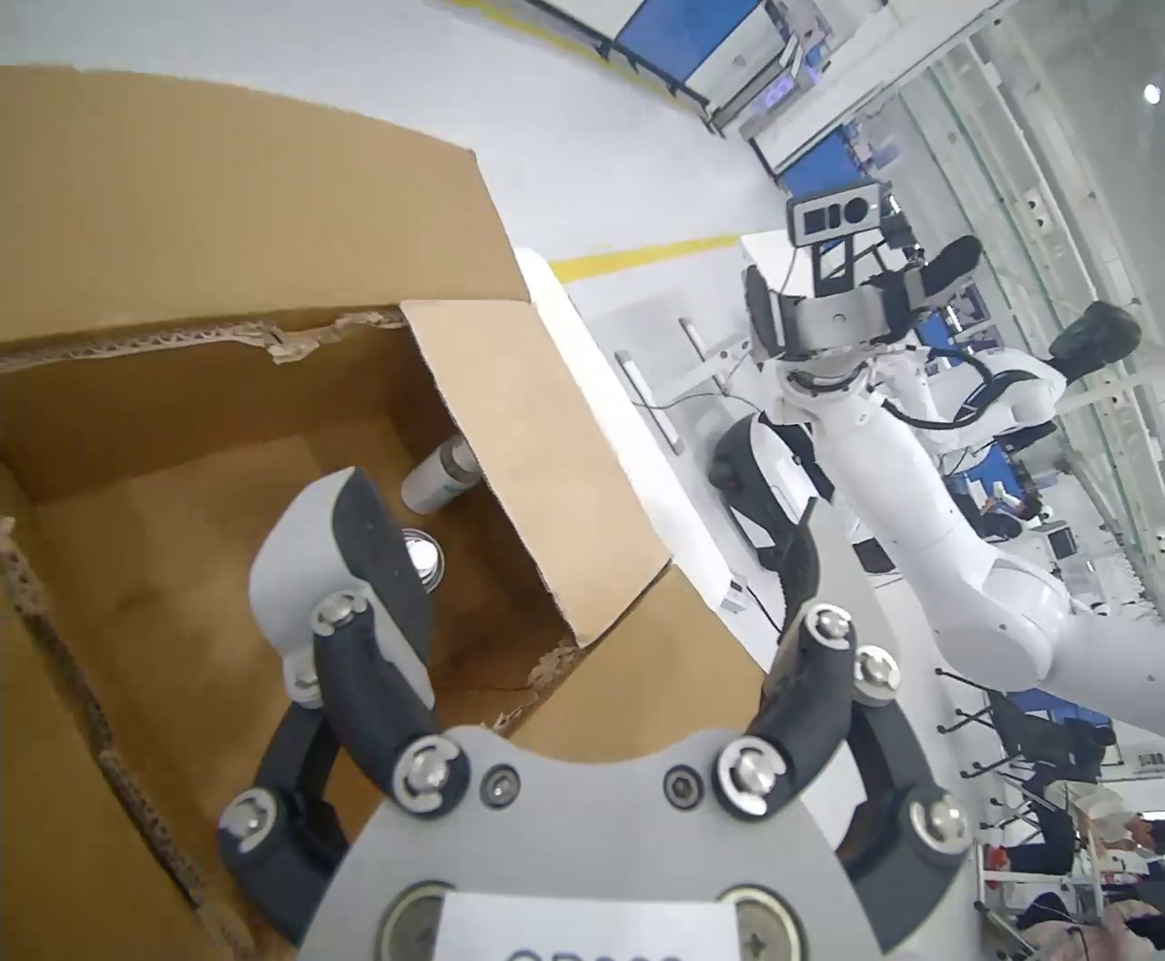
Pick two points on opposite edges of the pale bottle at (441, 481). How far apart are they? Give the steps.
Real span ~ 3.8 cm
Edges: (426, 457), (452, 498)
Span in the image = sqrt((452 - 426)**2 + (498 - 457)**2) = 49 px
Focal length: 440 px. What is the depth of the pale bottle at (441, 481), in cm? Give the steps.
Distance from the camera = focal length * real span / span in the image = 440 * 3.8 / 49 = 34.1 cm
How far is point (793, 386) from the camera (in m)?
0.39
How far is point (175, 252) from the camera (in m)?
0.17
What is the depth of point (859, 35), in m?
4.21
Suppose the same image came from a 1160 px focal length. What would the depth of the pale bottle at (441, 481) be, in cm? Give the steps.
Distance from the camera = focal length * real span / span in the image = 1160 * 3.8 / 49 = 90.0 cm
